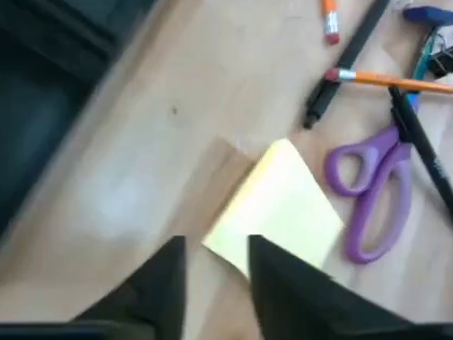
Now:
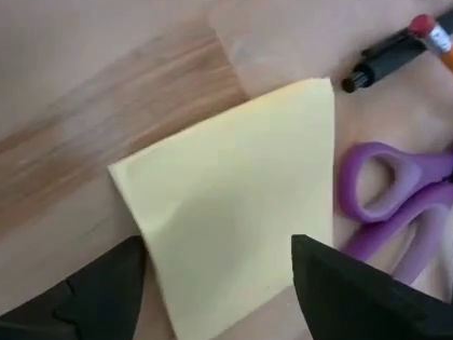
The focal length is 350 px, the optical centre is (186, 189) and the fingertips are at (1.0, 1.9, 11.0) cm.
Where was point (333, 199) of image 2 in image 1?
[325, 196]
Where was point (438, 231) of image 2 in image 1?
[408, 177]
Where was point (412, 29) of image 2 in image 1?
[327, 78]
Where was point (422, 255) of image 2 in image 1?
[405, 198]
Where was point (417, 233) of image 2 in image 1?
[398, 184]
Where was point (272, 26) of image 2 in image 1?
[250, 120]
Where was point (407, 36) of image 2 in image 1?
[326, 81]
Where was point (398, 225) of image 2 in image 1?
[378, 187]
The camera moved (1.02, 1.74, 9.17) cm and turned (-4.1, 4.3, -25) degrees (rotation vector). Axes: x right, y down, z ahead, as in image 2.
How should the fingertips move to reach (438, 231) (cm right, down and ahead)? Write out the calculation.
Match in image 1: (408, 177)
Lens distortion: small
Corrected for the turn = (408, 177) rotated by (4.1, -4.3, 25) degrees = (363, 239)
Disparity in x = 363 - 438 = -75 px
Pixels from centre = 363 - 186 = 177 px
Depth = (focal length * move right - pixels from centre * move ahead) / disparity = (350 * 1.02 - 177 * 9.17) / (-75) = (357 - 1623.09) / (-75) = -1266.09 / (-75) = 16.9 cm
Right of the camera = (x - centre x) * depth / focal length = (438 - 186) * 16.9 / 350 = 12.2 cm
Down from the camera = (y - centre y) * depth / focal length = (231 - 189) * 16.9 / 350 = 2.0 cm
From the fingertips = (right, down, depth) - fingertips = (12.2, 2.0, 16.9) - (1.0, 1.9, 11.0) = (11.2, 0.1, 5.9) cm
Between the fingers? no
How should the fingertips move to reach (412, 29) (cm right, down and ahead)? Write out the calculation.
Match in image 1: (327, 78)
Lens distortion: small
Corrected for the turn = (327, 78) rotated by (4.1, -4.3, 25) degrees = (338, 119)
Disparity in y = 119 - 29 = 90 px
Pixels from centre = 119 - 189 = -70 px
Depth = (focal length * move down - pixels from centre * move ahead) / disparity = (350 * 1.74 - (-70) * 9.17) / 90 = (609 - (-641.9)) / 90 = 1250.9 / 90 = 13.9 cm
Right of the camera = (x - centre x) * depth / focal length = (412 - 186) * 13.9 / 350 = 9.0 cm
Down from the camera = (y - centre y) * depth / focal length = (29 - 189) * 13.9 / 350 = -6.4 cm
From the fingertips = (right, down, depth) - fingertips = (9.0, -6.4, 13.9) - (1.0, 1.9, 11.0) = (8.0, -8.3, 2.9) cm
Between the fingers? no
